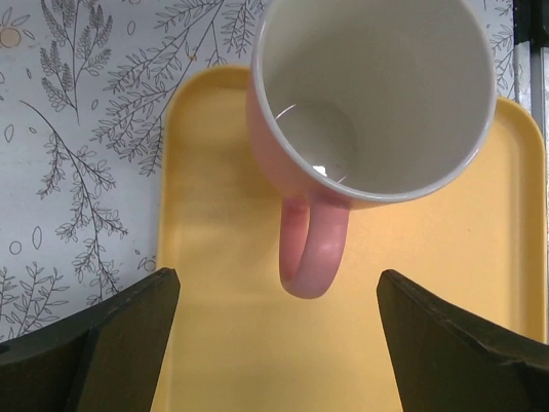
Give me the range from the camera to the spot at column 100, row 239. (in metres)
0.210 m

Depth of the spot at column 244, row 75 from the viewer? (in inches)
8.7 in

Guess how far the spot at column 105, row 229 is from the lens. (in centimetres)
21.1 cm

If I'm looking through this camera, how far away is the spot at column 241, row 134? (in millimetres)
223 mm

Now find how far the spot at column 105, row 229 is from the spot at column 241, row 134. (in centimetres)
8.8 cm

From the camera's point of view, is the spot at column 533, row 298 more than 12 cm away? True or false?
true

